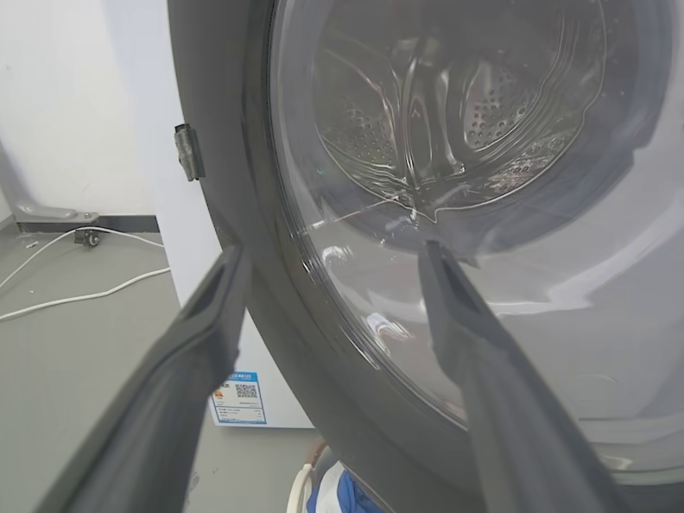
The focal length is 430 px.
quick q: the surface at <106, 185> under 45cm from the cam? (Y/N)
N
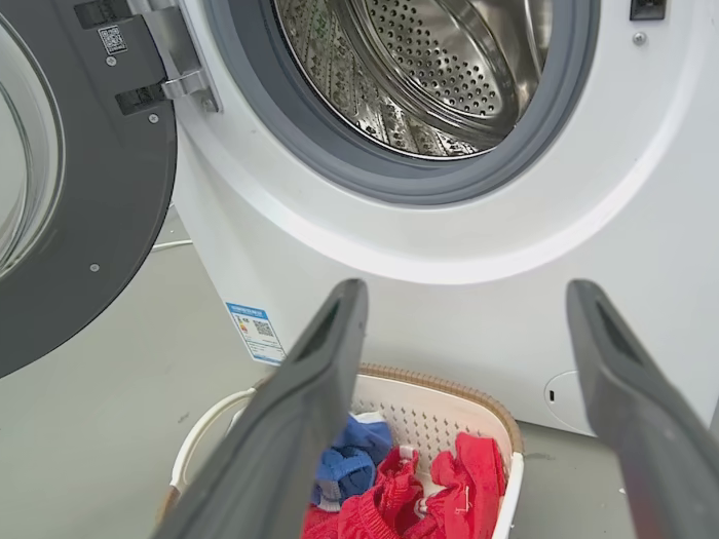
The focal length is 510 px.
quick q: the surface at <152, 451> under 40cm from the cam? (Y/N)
N
